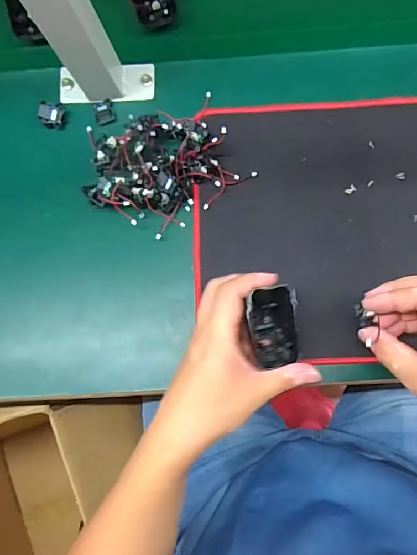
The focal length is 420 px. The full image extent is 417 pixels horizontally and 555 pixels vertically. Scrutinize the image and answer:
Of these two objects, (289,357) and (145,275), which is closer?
(289,357)

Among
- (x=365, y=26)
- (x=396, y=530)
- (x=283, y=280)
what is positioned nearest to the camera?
(x=396, y=530)

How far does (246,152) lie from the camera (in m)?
0.451

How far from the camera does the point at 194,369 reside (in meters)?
0.336

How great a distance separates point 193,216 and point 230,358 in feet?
0.559

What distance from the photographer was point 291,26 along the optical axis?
548 millimetres

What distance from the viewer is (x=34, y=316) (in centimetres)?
46.0

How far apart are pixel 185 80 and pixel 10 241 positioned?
0.808 feet

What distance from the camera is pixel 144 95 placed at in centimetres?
48.0

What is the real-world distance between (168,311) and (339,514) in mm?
253

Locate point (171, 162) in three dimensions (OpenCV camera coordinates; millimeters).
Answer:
(-34, -110, 440)

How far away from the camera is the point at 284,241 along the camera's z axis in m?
0.439

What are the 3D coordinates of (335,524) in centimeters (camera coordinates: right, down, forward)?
(10.6, 20.8, 32.4)

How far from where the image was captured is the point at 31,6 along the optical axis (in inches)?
14.42

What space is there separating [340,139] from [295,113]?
0.053 metres

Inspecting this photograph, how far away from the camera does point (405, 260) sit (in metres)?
0.408

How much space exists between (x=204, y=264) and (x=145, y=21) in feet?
0.844

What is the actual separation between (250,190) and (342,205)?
0.094m

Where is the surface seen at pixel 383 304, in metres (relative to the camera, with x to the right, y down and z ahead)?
(0.140, 0.021, 0.324)

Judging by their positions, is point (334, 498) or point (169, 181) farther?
point (169, 181)

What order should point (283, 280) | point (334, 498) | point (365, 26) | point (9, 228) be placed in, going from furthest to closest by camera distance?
point (365, 26) > point (9, 228) > point (283, 280) > point (334, 498)

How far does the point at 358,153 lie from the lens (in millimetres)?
432
